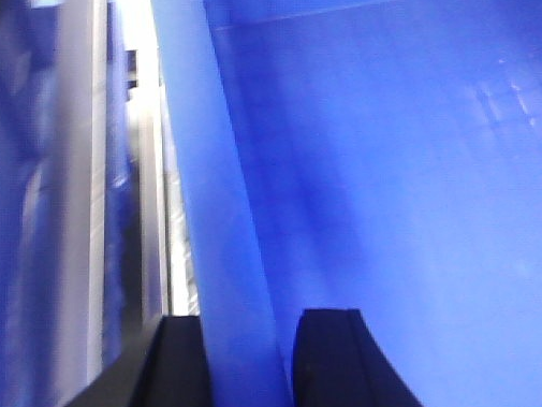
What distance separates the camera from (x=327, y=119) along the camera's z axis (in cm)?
31.8

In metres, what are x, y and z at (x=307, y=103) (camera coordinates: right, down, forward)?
(0.022, -0.061, 0.324)

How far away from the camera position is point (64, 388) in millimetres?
288

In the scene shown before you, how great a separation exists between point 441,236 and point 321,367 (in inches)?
8.57

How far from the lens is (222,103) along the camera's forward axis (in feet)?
0.474

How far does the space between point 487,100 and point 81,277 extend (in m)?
0.272

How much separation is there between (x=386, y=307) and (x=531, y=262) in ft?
0.252

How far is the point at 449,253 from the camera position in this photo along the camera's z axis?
0.283 metres

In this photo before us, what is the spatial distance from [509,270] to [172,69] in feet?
0.686

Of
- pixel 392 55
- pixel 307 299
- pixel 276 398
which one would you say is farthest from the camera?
pixel 392 55

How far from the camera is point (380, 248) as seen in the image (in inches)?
11.18

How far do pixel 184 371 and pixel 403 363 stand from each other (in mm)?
203

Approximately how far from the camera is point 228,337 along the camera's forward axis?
10.3cm

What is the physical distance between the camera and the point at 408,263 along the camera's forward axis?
284mm

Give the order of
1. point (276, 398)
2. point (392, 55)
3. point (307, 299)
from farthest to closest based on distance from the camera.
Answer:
point (392, 55) → point (307, 299) → point (276, 398)

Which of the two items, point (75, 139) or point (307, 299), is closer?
point (307, 299)

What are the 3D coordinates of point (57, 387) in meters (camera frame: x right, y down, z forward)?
(-0.118, 0.101, 0.291)

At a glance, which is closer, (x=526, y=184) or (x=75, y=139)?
(x=526, y=184)

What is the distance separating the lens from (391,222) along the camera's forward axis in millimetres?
291

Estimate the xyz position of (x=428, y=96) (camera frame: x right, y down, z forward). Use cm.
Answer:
(9.6, -6.5, 32.6)

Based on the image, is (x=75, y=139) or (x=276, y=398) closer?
(x=276, y=398)

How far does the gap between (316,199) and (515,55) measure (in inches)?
6.55

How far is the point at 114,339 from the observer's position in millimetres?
317
